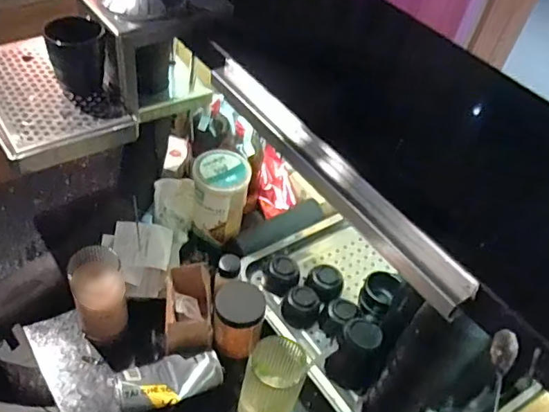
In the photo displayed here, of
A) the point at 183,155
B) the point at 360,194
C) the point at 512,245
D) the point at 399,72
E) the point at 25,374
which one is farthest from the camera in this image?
the point at 183,155

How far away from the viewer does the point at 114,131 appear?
648 mm

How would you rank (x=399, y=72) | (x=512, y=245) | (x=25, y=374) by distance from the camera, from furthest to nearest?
(x=25, y=374)
(x=399, y=72)
(x=512, y=245)

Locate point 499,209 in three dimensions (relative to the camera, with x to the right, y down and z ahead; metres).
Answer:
(0.256, 0.007, 0.629)

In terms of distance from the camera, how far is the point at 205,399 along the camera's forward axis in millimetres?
668

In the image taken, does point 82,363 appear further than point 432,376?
Yes

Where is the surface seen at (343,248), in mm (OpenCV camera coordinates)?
(110, 71, 861)

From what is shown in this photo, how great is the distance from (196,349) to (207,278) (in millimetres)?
99

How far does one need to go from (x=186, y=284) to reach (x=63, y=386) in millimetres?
215

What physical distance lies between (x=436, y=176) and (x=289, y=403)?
12.72 inches

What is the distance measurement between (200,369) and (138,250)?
7.70 inches

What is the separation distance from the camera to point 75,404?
0.635 m

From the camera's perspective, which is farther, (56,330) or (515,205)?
(56,330)

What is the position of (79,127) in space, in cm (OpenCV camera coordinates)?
(-24.5, -9.8, 63.6)

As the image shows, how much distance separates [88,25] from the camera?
2.035 feet

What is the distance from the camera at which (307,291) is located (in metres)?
0.745

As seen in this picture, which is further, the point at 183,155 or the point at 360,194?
the point at 183,155

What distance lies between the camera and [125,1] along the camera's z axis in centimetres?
65.7

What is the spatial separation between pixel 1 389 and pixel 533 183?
828mm

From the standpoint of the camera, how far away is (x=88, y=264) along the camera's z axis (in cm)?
65.9

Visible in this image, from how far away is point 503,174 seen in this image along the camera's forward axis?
24.86 inches

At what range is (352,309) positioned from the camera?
0.735m

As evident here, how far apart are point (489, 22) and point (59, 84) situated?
1774 mm
